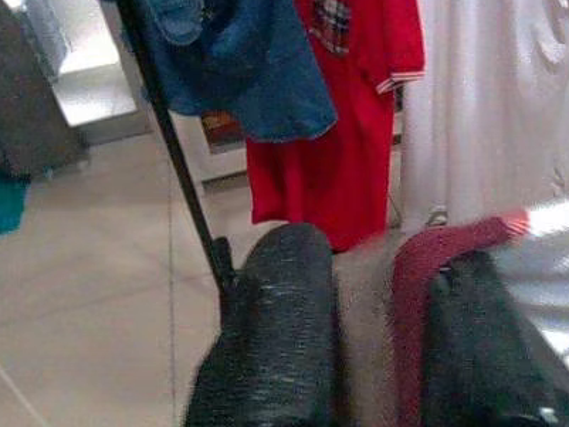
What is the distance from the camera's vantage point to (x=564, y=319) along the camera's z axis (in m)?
0.092

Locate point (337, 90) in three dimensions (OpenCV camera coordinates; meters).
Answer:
(0.080, -0.186, 0.864)

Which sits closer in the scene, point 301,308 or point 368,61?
point 301,308

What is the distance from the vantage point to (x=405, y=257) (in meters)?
0.076

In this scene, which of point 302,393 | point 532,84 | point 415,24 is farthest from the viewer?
point 532,84

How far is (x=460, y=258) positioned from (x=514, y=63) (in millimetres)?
920

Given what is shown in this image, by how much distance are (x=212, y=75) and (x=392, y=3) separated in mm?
279

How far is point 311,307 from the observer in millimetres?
67

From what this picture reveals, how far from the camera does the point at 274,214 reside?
1.146 m

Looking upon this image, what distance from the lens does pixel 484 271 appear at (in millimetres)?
71

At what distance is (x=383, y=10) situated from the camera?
731mm

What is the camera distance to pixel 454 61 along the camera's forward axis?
37.12 inches

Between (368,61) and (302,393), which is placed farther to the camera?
(368,61)

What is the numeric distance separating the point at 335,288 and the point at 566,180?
1006 mm

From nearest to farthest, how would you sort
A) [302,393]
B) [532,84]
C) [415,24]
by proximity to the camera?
[302,393] < [415,24] < [532,84]

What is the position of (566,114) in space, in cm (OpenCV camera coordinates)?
(45.3, -15.9, 89.4)

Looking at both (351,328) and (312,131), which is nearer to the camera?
(351,328)

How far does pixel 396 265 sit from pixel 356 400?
0.019m

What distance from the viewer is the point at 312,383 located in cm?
5.9

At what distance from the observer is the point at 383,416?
7.5 centimetres

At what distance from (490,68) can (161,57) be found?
20.51 inches

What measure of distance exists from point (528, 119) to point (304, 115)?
390 mm

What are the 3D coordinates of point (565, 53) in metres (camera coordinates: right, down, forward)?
(0.423, -0.241, 0.837)
